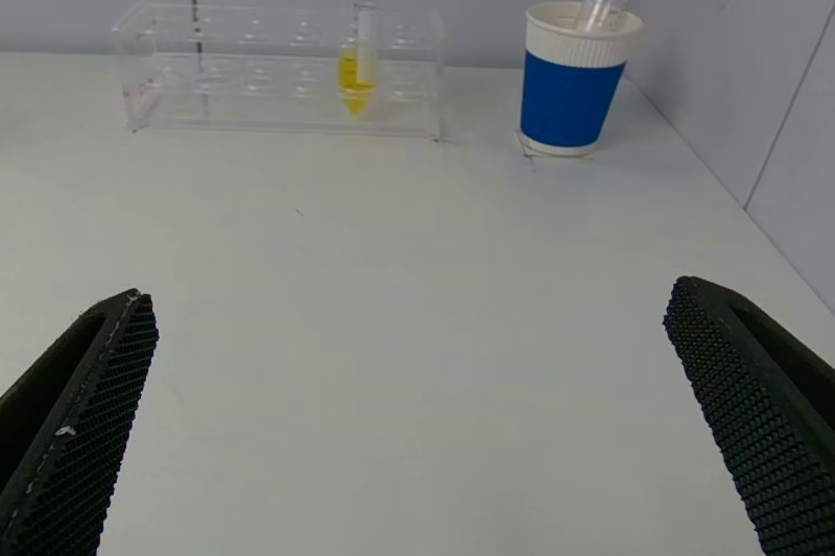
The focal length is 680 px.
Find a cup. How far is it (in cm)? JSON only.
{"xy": [574, 56], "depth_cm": 44.9}
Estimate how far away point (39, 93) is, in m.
0.566
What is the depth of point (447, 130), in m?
0.530
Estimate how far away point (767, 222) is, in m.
0.426
